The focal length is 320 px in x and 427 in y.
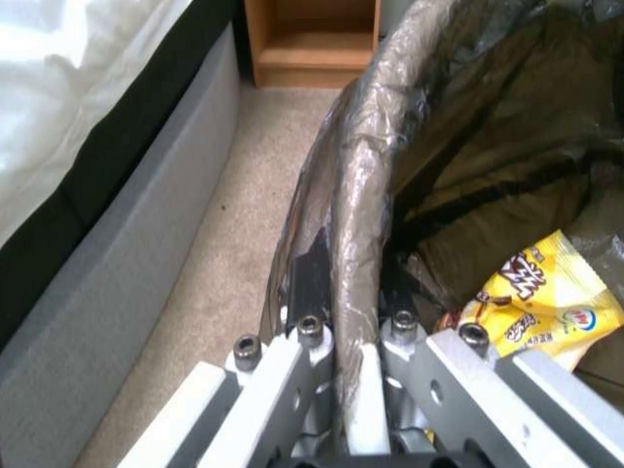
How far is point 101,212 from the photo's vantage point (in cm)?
50.7

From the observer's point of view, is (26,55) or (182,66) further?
(182,66)

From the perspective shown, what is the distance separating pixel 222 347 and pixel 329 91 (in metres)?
0.745

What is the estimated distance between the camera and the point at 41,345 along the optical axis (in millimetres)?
404

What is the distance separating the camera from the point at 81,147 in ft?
1.483

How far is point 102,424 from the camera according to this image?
520 mm

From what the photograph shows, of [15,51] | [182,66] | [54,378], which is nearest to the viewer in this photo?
[15,51]

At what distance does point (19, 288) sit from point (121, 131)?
0.231 meters

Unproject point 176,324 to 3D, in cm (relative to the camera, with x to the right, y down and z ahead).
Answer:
(-26.6, 13.3, 62.8)

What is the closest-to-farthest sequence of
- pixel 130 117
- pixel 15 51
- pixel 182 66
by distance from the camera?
pixel 15 51
pixel 130 117
pixel 182 66

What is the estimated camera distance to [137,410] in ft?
1.757

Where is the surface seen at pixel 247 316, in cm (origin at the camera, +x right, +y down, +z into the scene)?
(-12.5, 12.1, 62.6)

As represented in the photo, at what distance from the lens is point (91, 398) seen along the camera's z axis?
48.3 centimetres

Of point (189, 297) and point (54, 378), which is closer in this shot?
point (54, 378)

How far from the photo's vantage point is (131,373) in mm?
570

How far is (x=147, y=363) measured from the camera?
1.919 ft

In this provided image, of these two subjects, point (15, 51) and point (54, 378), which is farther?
point (54, 378)

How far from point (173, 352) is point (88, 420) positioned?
5.82 inches

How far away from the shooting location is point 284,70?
42.65 inches

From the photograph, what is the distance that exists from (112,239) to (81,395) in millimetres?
177

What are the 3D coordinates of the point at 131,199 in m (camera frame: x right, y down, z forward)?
(-0.309, -0.044, 0.547)

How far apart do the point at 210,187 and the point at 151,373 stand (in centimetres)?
35.7

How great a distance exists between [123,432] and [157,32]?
0.500 meters
